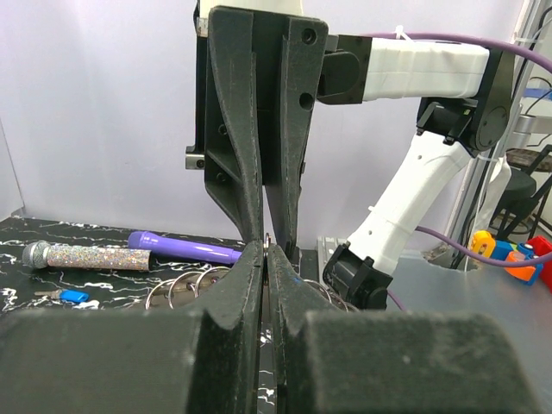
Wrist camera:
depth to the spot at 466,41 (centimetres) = 39
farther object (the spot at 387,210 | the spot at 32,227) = spot at 32,227
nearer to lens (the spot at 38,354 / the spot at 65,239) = spot at 38,354
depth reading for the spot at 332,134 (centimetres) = 69
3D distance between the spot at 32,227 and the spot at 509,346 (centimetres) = 93
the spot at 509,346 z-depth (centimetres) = 3
